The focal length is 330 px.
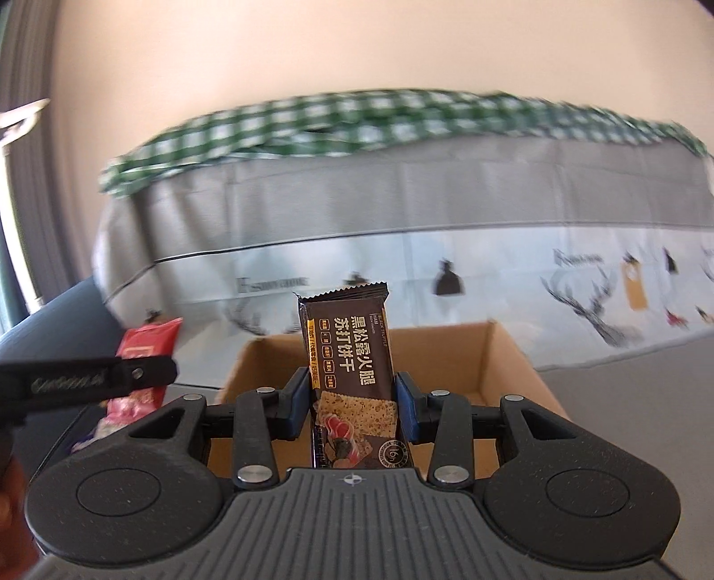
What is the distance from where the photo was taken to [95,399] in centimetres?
10.2

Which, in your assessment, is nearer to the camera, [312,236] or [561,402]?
[561,402]

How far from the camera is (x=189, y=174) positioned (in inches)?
22.30

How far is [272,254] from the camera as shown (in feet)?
1.979

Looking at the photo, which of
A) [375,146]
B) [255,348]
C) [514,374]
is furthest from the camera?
[375,146]

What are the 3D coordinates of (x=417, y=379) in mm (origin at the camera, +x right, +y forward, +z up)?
(76, 385, -95)

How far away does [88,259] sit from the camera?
814 millimetres

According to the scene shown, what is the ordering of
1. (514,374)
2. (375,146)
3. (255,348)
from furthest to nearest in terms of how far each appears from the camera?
(375,146), (255,348), (514,374)

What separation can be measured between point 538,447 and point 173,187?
690 millimetres

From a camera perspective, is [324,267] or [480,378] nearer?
[480,378]

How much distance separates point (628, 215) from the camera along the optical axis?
1.829ft

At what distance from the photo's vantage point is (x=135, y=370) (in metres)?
0.145

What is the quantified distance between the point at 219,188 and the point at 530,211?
0.606 m

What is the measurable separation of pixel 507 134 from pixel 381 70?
31.2cm

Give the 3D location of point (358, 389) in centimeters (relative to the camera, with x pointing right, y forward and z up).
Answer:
(0.2, 13.1, -3.6)

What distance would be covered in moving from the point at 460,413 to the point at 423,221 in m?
0.543

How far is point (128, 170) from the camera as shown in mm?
515

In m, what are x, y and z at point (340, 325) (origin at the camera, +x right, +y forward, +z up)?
(-0.006, 0.149, -0.012)

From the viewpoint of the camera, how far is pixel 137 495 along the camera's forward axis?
4.3 centimetres

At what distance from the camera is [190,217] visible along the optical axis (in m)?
0.576

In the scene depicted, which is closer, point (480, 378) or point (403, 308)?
point (480, 378)

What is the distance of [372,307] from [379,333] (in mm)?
14

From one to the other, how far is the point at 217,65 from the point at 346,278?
62.3cm
